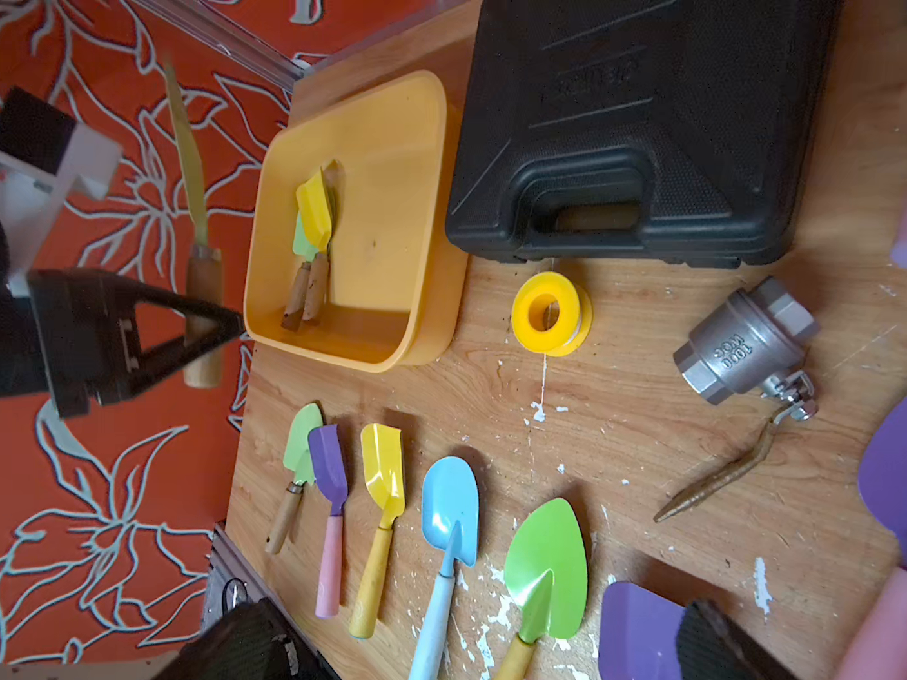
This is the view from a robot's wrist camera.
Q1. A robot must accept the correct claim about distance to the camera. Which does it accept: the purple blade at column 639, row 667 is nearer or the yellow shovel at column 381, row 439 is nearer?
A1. The purple blade is nearer.

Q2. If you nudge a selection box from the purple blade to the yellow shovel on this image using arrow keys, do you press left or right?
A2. Left.

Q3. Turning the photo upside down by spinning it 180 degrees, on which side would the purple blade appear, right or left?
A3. Left.

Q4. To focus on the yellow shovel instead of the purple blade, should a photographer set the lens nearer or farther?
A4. Farther.

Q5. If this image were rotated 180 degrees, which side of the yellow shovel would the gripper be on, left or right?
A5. Left.

